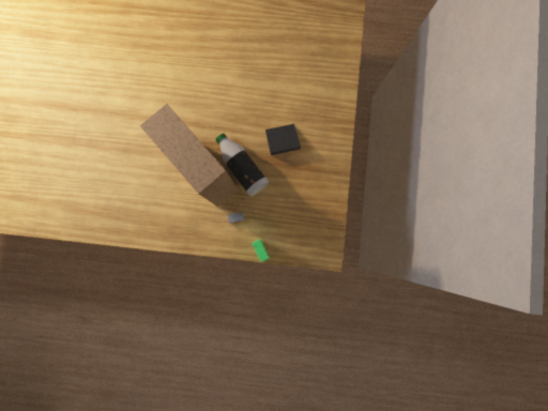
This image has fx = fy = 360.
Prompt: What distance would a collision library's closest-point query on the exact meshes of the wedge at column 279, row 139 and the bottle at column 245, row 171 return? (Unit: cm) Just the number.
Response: 5.0

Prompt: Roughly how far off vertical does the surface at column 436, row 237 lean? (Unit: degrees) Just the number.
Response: 0

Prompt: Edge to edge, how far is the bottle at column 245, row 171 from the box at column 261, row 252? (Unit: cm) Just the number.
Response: 11.5

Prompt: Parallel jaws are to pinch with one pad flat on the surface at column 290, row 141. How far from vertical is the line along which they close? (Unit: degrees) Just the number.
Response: 20

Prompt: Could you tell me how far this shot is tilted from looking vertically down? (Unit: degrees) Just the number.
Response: 6

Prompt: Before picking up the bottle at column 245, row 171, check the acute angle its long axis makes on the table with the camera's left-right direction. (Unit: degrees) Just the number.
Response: 53

